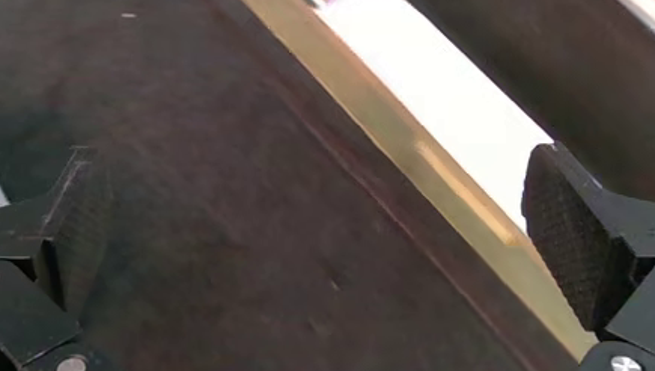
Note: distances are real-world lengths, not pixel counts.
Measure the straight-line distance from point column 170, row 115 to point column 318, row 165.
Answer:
approximately 0.086 m
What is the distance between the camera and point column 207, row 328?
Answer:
approximately 0.297 m
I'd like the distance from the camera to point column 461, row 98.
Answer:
approximately 0.513 m
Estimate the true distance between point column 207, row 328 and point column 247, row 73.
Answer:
approximately 0.154 m
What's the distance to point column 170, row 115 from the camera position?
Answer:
approximately 0.346 m
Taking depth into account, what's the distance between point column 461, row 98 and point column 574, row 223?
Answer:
approximately 0.385 m
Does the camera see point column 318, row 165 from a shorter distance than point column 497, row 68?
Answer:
yes
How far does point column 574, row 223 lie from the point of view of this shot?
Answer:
approximately 0.140 m
